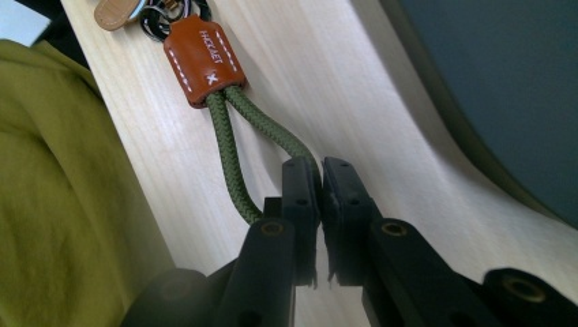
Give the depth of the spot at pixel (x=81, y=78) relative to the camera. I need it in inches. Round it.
9 in
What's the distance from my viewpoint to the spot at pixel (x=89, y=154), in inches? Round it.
8 in
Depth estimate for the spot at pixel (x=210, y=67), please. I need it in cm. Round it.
12 cm
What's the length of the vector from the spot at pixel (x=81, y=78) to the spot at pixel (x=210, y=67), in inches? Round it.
7 in
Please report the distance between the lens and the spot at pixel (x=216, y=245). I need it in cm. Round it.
14 cm
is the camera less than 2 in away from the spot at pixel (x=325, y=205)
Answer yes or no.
no
